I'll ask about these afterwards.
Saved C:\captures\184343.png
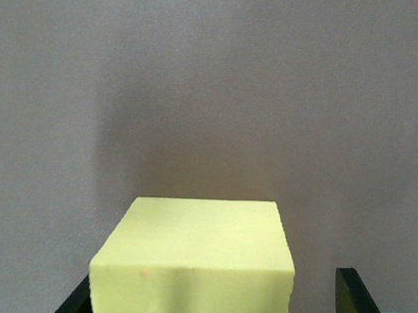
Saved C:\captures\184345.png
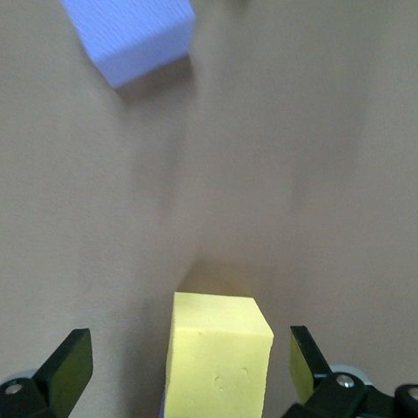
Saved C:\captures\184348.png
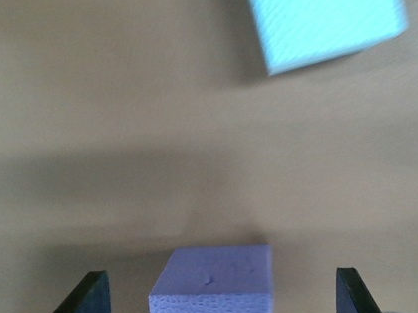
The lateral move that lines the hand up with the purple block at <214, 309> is 0.005 m left.
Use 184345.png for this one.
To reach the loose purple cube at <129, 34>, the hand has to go left.
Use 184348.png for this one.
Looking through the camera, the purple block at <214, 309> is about 0.181 m away.
